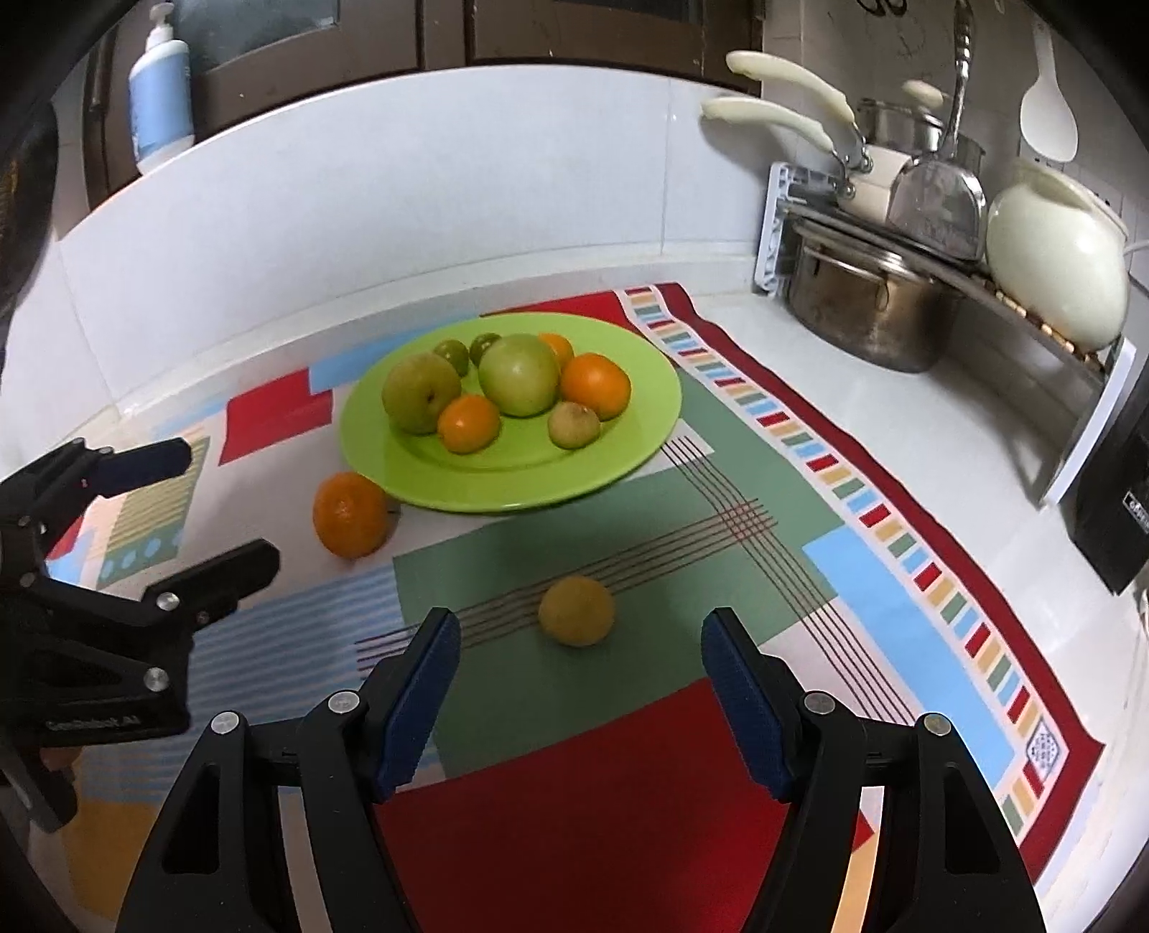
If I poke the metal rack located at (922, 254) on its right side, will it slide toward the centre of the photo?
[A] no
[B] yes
[B] yes
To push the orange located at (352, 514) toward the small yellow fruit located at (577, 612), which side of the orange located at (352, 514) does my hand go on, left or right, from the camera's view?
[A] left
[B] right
[A] left
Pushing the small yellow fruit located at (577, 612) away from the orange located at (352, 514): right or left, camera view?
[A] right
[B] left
[A] right
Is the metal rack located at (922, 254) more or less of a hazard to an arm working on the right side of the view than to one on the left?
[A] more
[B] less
[A] more
